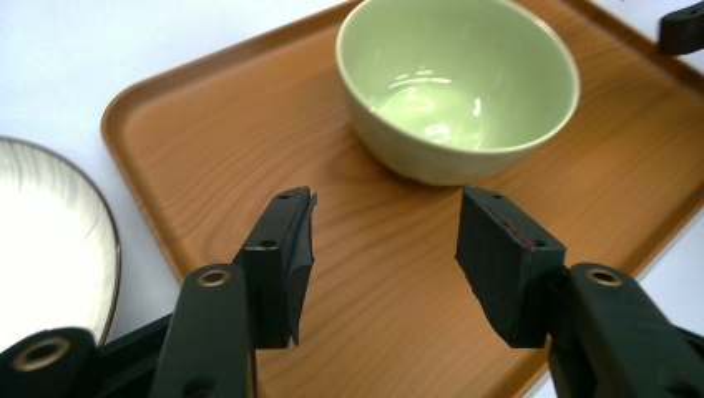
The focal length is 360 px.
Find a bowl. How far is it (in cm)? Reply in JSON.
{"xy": [459, 68], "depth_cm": 23.6}
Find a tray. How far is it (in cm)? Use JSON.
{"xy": [228, 131], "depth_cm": 22.5}
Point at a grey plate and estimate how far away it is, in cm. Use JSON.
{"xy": [60, 246], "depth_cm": 17.8}
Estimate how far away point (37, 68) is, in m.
0.239
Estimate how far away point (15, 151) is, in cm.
18.0
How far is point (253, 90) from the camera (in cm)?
24.3
